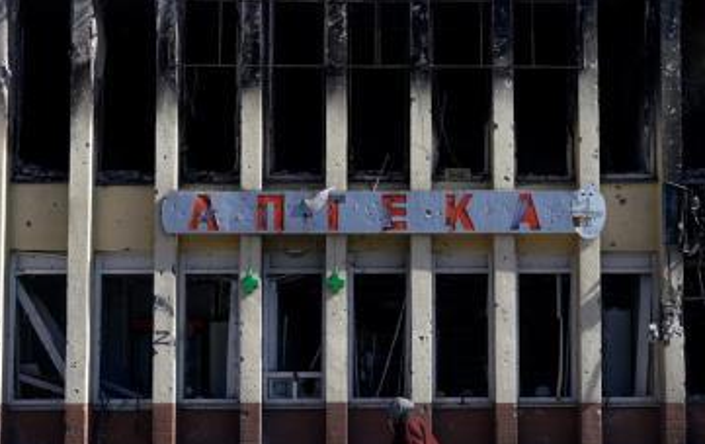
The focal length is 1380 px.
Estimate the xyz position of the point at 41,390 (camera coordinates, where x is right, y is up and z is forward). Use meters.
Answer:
(-4.55, -2.47, 20.77)

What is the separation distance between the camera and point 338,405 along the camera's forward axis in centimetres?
2017

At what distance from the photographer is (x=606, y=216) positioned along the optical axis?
66.7 ft

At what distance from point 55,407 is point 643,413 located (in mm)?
8609

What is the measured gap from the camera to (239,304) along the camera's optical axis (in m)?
20.5

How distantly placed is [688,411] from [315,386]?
18.2 feet

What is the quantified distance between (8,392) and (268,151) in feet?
16.9

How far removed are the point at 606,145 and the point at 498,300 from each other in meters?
3.10

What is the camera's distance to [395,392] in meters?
20.7

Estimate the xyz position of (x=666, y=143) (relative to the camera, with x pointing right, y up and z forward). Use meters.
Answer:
(4.65, 1.15, 20.15)

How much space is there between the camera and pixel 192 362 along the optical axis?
20.8 metres

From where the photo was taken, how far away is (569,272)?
20.5 metres

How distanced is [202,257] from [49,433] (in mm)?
3341

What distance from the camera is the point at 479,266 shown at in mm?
20521

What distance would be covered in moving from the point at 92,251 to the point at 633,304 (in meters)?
8.09

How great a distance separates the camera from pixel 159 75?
67.3ft

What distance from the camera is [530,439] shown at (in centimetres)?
2031

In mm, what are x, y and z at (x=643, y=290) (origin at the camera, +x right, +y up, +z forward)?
(4377, -1032, 20557)
